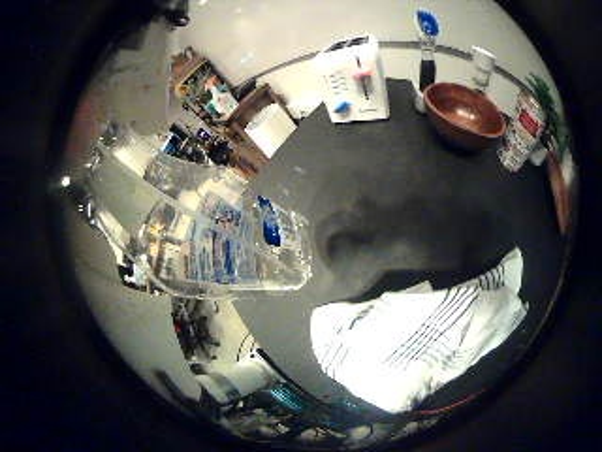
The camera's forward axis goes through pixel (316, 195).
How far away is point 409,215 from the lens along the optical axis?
210mm

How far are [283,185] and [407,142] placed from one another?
314 mm

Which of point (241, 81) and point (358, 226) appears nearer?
point (358, 226)

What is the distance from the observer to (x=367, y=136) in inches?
12.65

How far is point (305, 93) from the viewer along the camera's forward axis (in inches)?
32.73

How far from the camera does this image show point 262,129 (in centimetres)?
76.7

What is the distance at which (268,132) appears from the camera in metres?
0.802

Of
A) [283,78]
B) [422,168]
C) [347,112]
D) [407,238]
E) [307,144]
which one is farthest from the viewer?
[283,78]

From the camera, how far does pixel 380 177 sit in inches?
10.31

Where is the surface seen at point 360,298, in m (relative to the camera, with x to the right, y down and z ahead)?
(0.062, 0.168, 0.180)

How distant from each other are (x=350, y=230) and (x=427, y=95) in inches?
12.39

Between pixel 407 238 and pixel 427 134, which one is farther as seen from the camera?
pixel 427 134

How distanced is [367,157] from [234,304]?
0.477 m

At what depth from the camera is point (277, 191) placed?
356mm

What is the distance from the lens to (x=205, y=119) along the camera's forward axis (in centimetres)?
234.7

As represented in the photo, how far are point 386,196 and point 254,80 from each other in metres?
1.393

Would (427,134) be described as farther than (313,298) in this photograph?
Yes

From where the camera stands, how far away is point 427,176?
0.735 ft

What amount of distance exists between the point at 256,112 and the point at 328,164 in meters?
0.923

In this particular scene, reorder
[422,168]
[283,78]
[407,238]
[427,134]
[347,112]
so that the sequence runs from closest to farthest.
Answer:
[407,238] < [422,168] < [427,134] < [347,112] < [283,78]

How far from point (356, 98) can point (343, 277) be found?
1.220ft

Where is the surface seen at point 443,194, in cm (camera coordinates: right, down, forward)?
(21.6, 0.9, 19.8)

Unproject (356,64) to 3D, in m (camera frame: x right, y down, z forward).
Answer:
(0.073, -0.251, 0.219)
